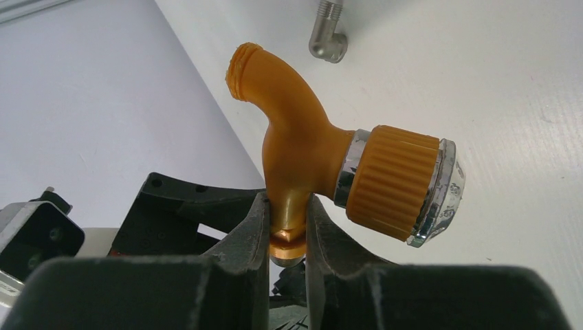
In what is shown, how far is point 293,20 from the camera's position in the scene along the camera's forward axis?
0.309 m

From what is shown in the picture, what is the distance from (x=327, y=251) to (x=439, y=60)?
181mm

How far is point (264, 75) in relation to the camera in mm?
97

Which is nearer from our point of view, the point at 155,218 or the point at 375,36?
the point at 155,218

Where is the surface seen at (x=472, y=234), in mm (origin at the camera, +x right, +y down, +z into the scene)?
(164, 63, 271)

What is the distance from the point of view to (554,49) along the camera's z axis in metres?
0.149

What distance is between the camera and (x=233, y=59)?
0.326ft

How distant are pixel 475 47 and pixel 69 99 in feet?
2.604

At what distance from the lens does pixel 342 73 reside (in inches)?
11.60

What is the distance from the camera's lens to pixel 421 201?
91 mm

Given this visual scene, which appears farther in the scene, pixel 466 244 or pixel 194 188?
pixel 466 244

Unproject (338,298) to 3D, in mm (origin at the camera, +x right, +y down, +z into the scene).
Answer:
(7, 22, 50)

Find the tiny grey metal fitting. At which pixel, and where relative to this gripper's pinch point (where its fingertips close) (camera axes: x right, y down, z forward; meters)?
[326, 31], offset (0.029, -0.130, 0.100)

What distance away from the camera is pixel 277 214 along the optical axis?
0.401ft

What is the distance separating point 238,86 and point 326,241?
0.058 m

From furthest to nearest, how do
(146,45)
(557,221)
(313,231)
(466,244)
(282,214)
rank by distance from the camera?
(146,45)
(466,244)
(557,221)
(282,214)
(313,231)

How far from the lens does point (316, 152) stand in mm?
104

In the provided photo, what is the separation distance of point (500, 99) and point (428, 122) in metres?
0.061
